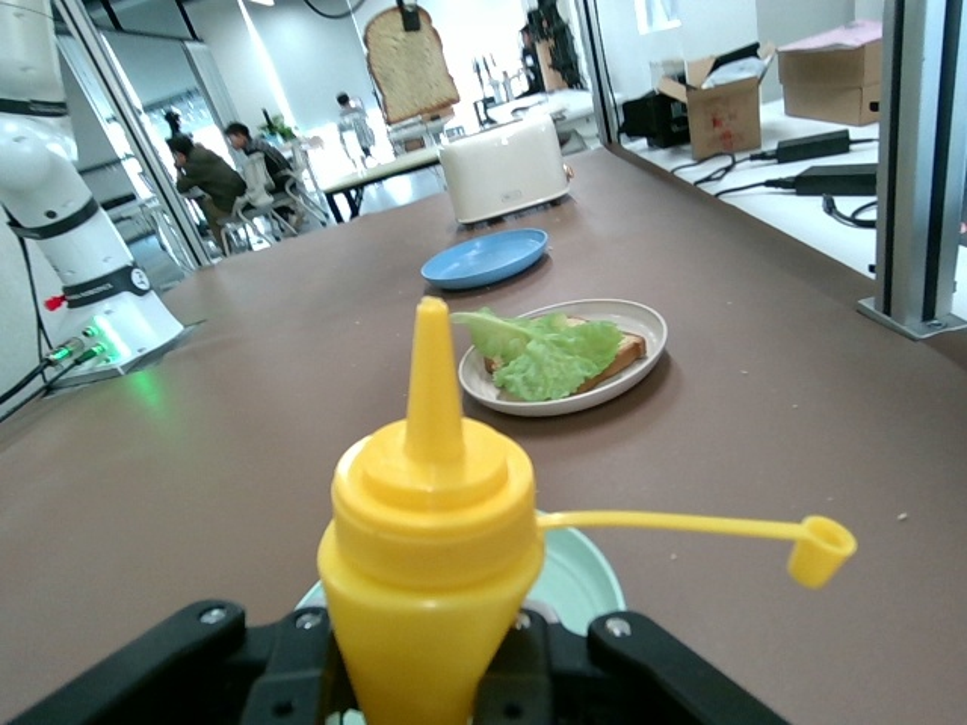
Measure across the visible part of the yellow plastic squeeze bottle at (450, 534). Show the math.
True size ≈ 4.0 cm
Edge pixels: (334, 478), (537, 576)
Size in the image = √((537 - 334)² + (576 - 478)²) = 225 px
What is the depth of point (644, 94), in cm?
133.3
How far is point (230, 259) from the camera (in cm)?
163.8
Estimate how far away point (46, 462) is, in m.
0.72
